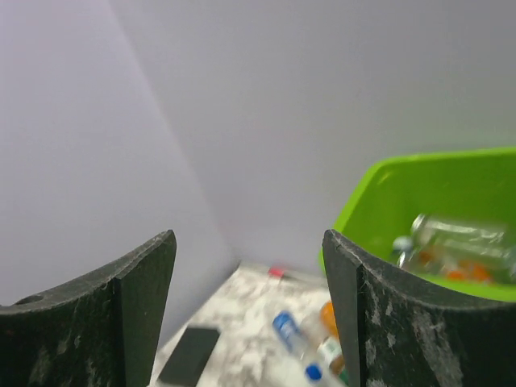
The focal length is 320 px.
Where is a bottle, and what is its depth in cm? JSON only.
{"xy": [285, 326], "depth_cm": 70.9}
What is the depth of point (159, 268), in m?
0.12
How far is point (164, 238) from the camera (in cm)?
13.5
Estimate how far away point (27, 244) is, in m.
0.67
